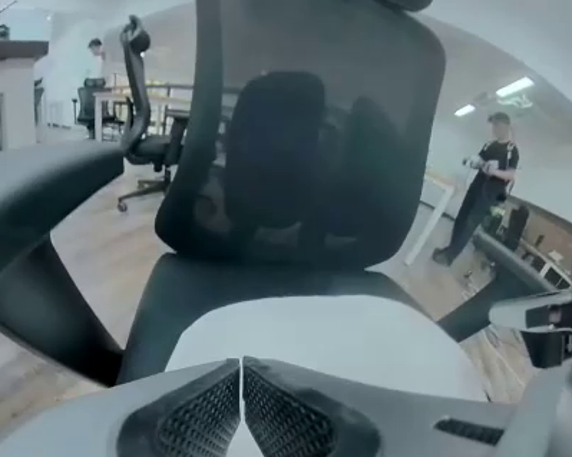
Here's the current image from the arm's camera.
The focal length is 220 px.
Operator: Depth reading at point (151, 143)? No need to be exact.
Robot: 1010mm.
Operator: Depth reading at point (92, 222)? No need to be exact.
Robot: 919mm.
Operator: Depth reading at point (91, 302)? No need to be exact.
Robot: 554mm.
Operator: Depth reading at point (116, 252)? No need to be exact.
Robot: 806mm.
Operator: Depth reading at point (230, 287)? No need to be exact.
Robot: 287mm.
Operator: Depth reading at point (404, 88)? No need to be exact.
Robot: 371mm.
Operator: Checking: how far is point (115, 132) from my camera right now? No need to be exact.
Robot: 2797mm.
